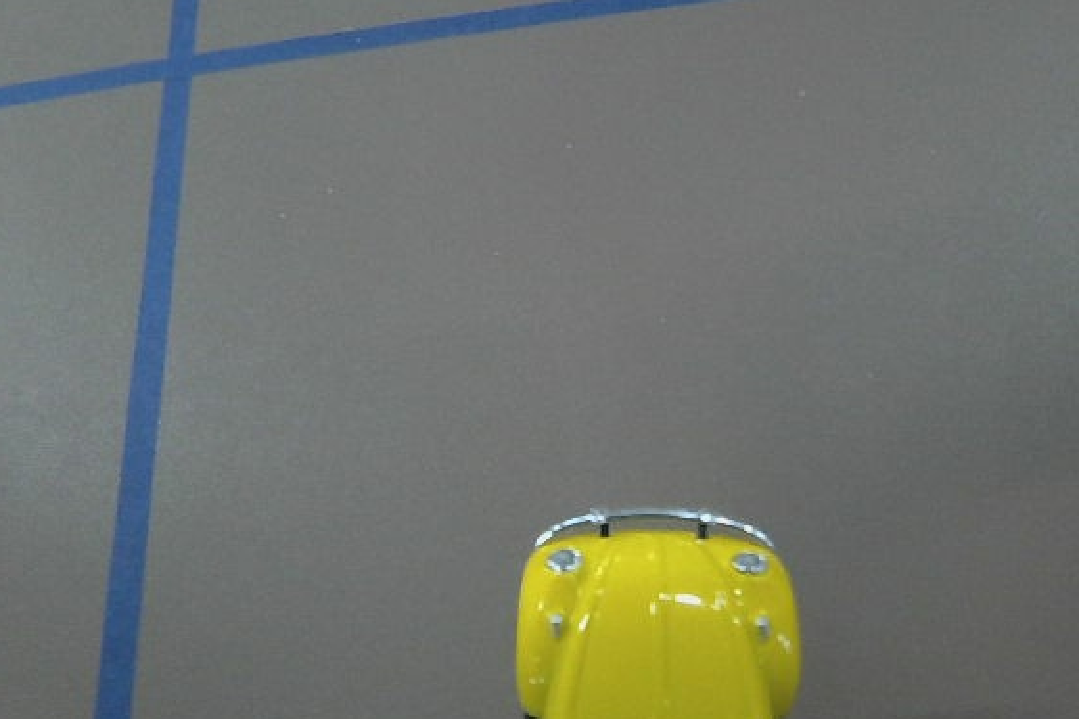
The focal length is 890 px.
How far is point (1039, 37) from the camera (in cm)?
29.4
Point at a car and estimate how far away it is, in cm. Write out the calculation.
Position in the image: (656, 668)
Edge pixels: (516, 665), (800, 665)
Apparent size = 800 - 516 = 284 px
Actual size ≈ 4.6 cm
Distance from the camera = focal length · actual size / apparent size = 890 · 4.6 / 284 = 14.4 cm
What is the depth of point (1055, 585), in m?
0.23
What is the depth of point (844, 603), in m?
0.23
